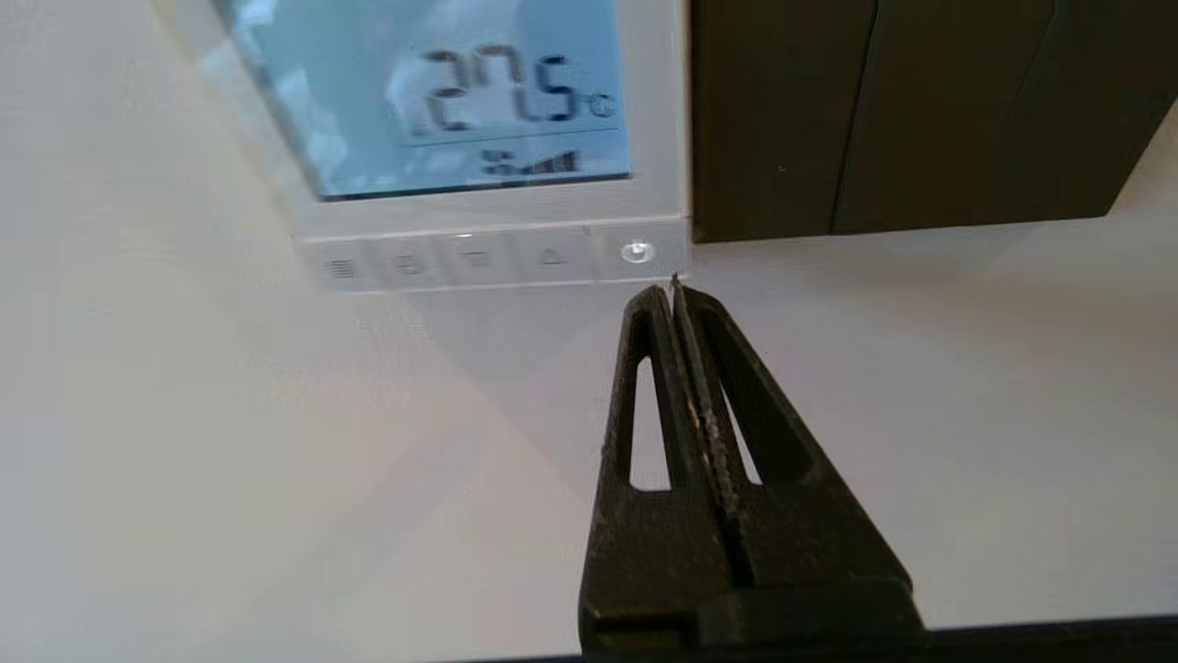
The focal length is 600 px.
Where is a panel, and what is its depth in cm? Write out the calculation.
Position in the image: (487, 225)
Endpoints: (248, 145), (685, 145)
Size in the image = 685 - 248 = 437 px
Real size ≈ 8.1 cm
Distance from the camera = focal length · real size / size in the image = 600 · 8.1 / 437 = 11.1 cm
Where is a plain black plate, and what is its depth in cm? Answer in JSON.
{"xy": [883, 110], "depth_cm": 10.3}
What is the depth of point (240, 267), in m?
0.152
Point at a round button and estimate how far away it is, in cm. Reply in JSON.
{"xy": [638, 250], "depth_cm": 11.9}
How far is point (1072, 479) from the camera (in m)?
0.198
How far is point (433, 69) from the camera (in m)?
0.099
